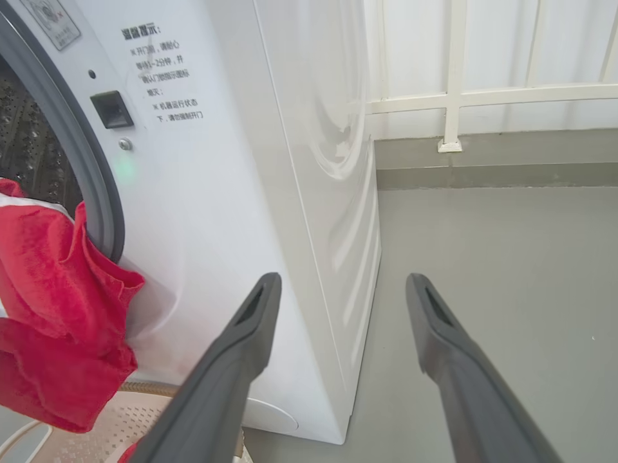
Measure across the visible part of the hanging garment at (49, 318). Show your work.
True size ≈ 20.8 cm
Edge pixels: (41, 421), (59, 205)
Size in pixels = sqrt((59 - 41)^2 + (421 - 205)^2) = 217 px
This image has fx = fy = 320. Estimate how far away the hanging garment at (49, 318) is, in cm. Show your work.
Distance from the camera = focal length * true size / size in pixels = 320 * 20.8 / 217 = 30.7 cm
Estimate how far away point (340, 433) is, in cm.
43.7
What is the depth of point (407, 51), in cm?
99.7
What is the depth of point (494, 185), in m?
0.987
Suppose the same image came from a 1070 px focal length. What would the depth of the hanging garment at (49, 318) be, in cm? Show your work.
Distance from the camera = focal length * true size / size in pixels = 1070 * 20.8 / 217 = 102.6 cm
